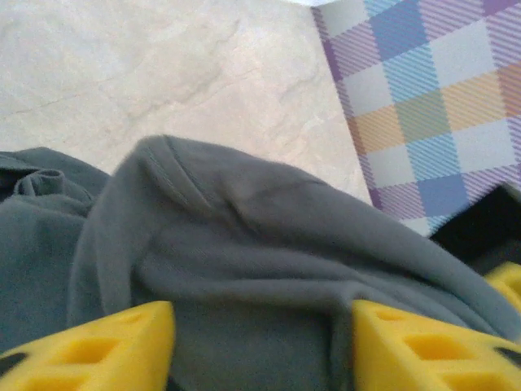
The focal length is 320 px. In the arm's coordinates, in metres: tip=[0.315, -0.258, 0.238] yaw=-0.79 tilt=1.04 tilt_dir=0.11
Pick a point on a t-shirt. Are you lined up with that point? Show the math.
T-shirt: at (244, 236)
Going straight down, the gripper lands at: (258, 317)
Gap right in the image ~ -0.001 m
Gap up in the image ~ 0.025 m
Image right, in the arm's axes = (cos(yaw), sin(yaw)) = (cos(-0.79), sin(-0.79)) = (0.704, -0.710)
Image up, in the arm's axes = (-sin(yaw), cos(yaw)) = (0.710, 0.704)
Move = gap right * image right + gap up * image up = -0.001 * (0.704, -0.710) + 0.025 * (0.710, 0.704) = (0.017, 0.018) m
Goal = tip + move = (0.315, -0.258) + (0.017, 0.018) = (0.332, -0.240) m
Distance to move = sqrt(0.017**2 + 0.018**2) = 0.025 m
Lined up (within 0.02 m)? 0.025 >= 0.02, so no
